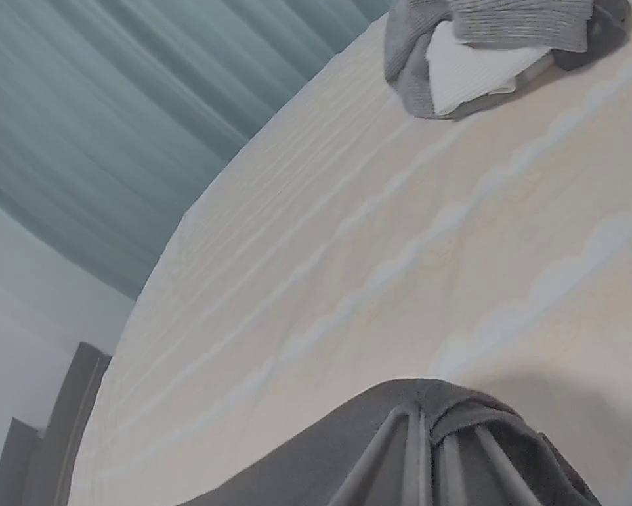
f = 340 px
[request] What distance separates the point at (366, 177) from the camera in centimeters? Return JSON.
[reply] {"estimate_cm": 29.5}
[request] What distance is the point at (394, 34) from the camera at in centimeters? Return JSON.
[reply] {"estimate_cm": 28.9}
[request] I need to know: is the point at (401, 284) nearer the camera than the point at (615, 182) is? Return JSON.
[reply] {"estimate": false}
